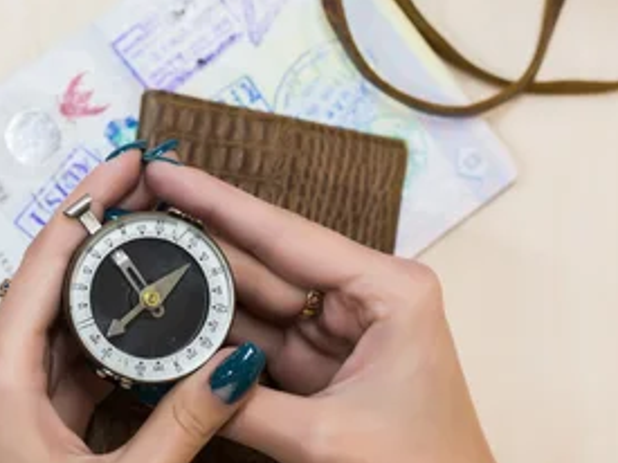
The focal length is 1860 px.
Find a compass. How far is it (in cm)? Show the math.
Position in the image: (147, 295)
Opposite edges: (88, 198), (185, 374)
Apparent size = √((185 − 88)² + (374 − 198)²) = 201 px
Real size ≈ 5.0 cm
Depth = focal length × real size ÷ apparent size = 1860 × 5.0 ÷ 201 = 46.3 cm
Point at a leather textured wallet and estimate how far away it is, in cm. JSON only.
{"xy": [309, 192], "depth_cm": 54.0}
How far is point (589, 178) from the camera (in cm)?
56.0
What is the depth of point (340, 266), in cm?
48.1
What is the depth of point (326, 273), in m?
0.481
